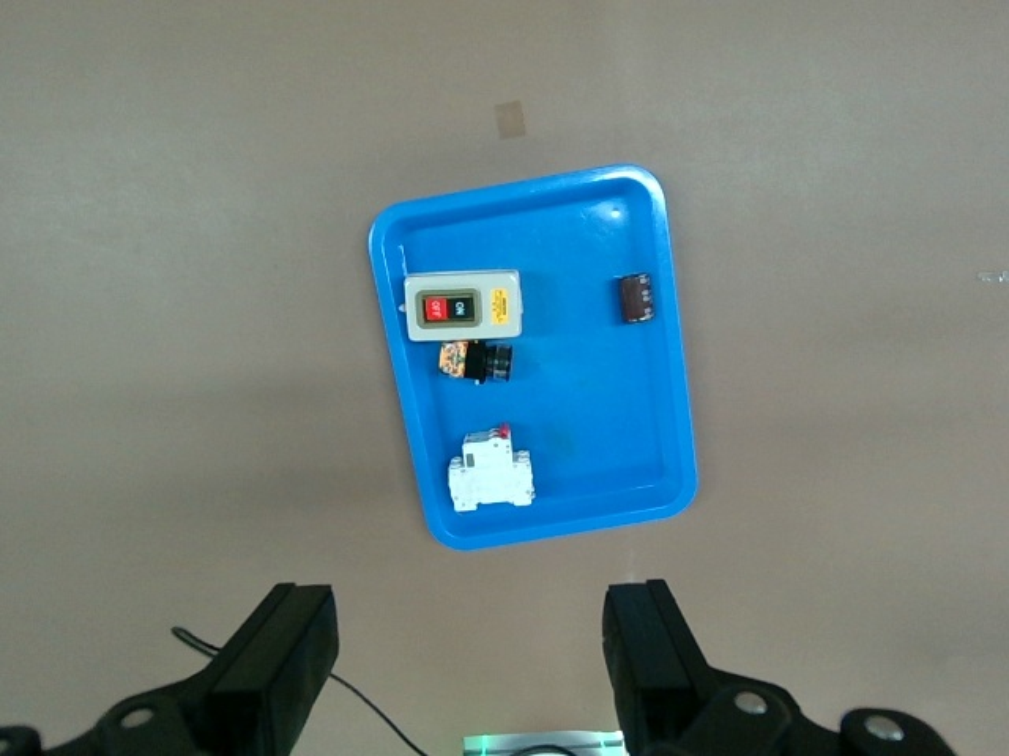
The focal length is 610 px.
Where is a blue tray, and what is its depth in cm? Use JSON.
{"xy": [593, 400], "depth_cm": 59.9}
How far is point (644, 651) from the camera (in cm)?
14.6
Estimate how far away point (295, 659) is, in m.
0.151
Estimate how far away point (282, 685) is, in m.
0.143
